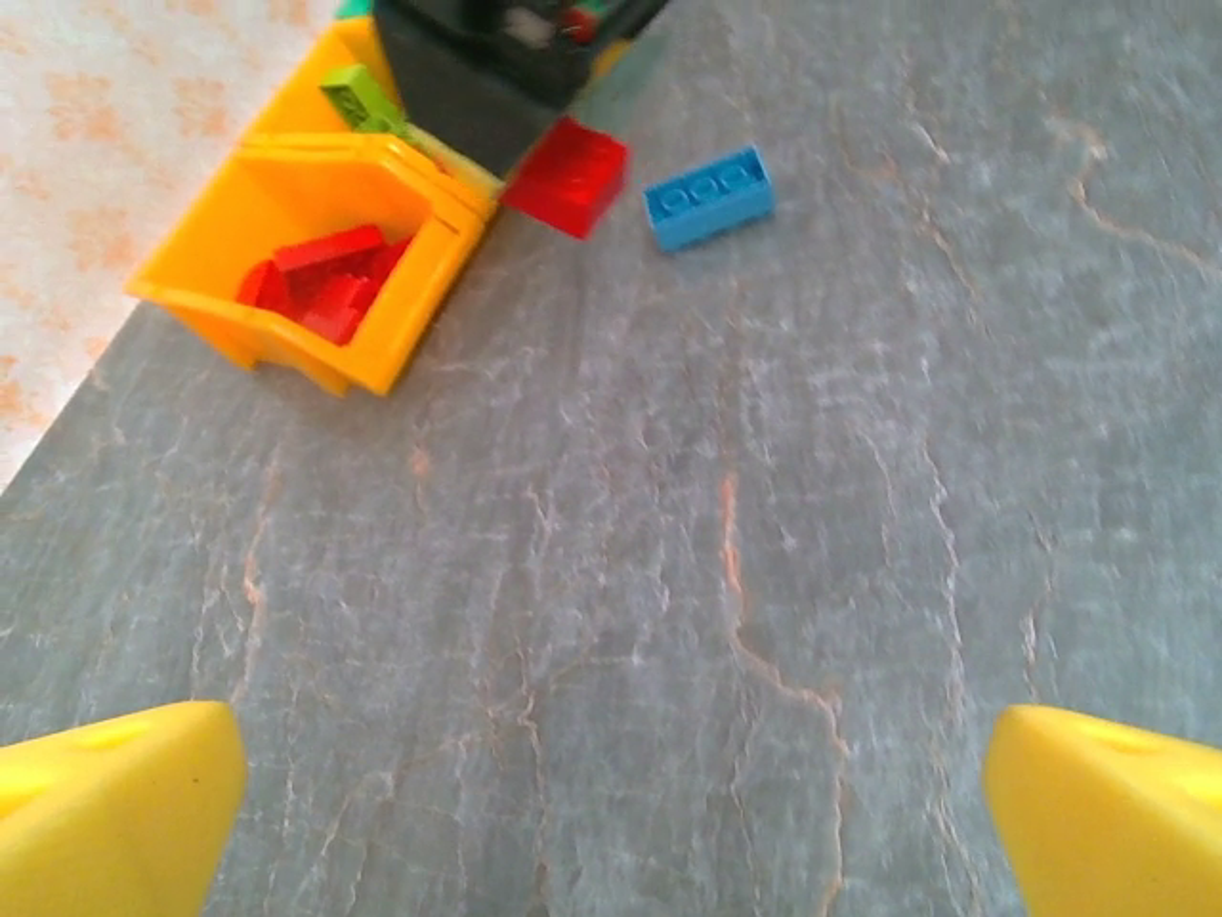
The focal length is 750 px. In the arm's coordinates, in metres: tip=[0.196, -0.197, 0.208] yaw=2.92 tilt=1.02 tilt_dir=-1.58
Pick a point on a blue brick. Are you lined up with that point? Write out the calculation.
Blue brick: at (718, 195)
Spot straight below the gripper: (806, 841)
Gap right in the image ≈ -0.002 m
Gap up in the image ≈ 0.301 m
Image right, in the arm's axes = (cos(yaw), sin(yaw)) = (cos(2.92), sin(2.92)) = (-0.976, 0.220)
Image up, in the arm's axes = (-sin(yaw), cos(yaw)) = (-0.220, -0.976)
Move = gap right · image right + gap up · image up = -0.002 · (-0.976, 0.220) + 0.301 · (-0.220, -0.976) = (-0.064, -0.294) m
Goal = tip + move = (0.196, -0.197) + (-0.064, -0.294) = (0.132, -0.491) m
Length of the move = √((-0.064)² + (-0.294)²) = 0.301 m
Lined up (within 0.02 m)? 0.301 ≥ 0.02, so no
